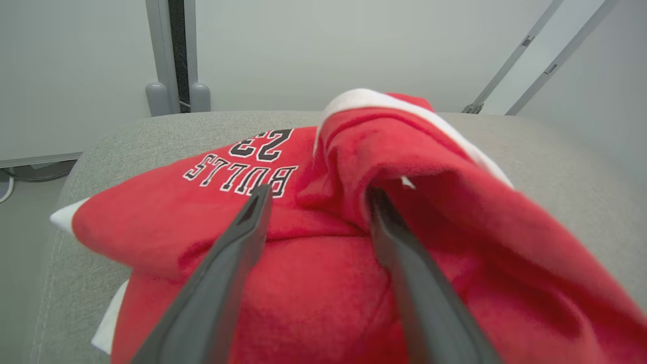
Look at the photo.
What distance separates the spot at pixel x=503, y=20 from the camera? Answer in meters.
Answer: Approx. 0.734 meters.
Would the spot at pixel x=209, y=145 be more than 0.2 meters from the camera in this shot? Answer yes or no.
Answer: Yes.
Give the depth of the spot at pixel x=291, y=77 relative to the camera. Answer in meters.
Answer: Approx. 0.595 meters.
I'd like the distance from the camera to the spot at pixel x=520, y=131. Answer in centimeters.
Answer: Approx. 54.1 centimeters.
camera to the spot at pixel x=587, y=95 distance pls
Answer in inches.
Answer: Approx. 27.2 inches.
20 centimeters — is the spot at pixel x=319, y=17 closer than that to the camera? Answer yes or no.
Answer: No.
